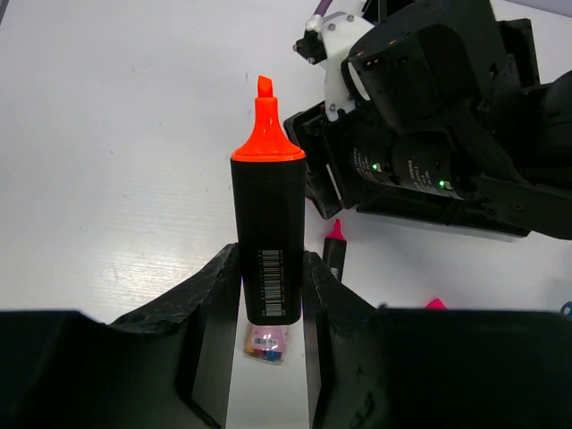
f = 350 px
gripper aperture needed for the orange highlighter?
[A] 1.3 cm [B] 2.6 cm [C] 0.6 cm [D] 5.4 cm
[B] 2.6 cm
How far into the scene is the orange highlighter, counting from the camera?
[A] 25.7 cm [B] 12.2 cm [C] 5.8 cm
[B] 12.2 cm
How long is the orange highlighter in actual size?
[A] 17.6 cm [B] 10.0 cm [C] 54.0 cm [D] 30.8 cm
[B] 10.0 cm
